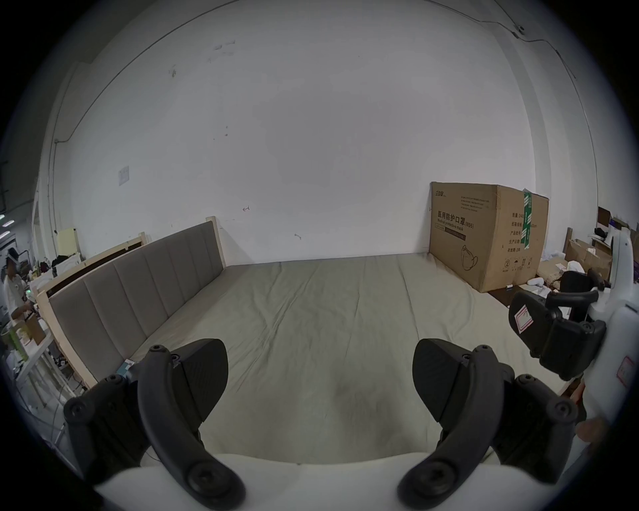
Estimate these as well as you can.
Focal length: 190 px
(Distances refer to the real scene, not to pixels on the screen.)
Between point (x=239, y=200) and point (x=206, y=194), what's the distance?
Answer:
275 mm.
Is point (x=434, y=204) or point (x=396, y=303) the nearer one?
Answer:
Point (x=396, y=303).
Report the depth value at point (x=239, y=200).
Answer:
1163 mm.
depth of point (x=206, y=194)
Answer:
1148 mm.
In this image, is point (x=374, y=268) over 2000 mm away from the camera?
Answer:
No.
